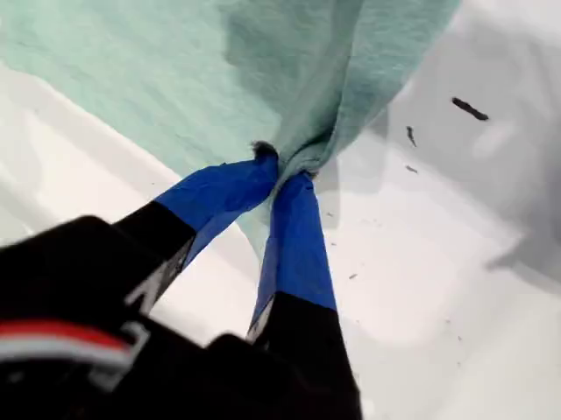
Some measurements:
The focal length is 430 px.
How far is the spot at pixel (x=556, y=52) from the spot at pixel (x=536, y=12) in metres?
0.016 metres
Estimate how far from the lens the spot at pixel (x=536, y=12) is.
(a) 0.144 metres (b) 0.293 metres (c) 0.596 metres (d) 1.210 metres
(a)
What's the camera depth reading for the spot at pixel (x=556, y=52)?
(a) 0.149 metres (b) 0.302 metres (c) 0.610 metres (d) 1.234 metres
(a)
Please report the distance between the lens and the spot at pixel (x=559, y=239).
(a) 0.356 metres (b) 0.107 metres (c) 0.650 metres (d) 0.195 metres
(d)
